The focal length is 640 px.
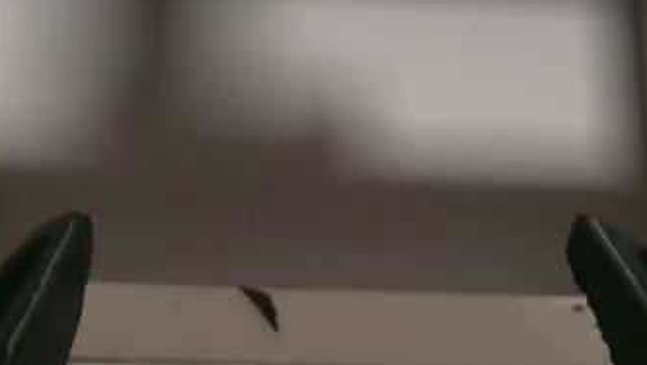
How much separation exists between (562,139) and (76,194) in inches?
9.36

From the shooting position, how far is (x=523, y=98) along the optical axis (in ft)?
1.068

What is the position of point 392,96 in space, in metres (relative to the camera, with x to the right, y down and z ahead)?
(0.033, -0.041, 0.320)

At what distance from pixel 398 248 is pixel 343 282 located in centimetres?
3.1

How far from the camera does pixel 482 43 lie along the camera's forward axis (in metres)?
0.329

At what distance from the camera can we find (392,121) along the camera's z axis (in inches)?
12.51

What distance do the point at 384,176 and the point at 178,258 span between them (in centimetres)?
10.7

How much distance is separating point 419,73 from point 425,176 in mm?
52

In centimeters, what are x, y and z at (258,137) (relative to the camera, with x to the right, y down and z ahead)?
(-3.2, -2.1, 31.1)

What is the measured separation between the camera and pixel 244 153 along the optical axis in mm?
309

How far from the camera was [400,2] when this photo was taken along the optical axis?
1.080ft

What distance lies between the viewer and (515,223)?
0.313 meters

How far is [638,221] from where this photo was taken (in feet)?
1.044

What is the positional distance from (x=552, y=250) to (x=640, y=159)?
6.6 cm

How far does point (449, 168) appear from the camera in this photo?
316 millimetres

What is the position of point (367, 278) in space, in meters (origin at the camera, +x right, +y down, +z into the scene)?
(0.020, 0.046, 0.301)

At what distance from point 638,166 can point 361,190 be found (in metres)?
0.138

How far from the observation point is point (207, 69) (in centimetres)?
31.5
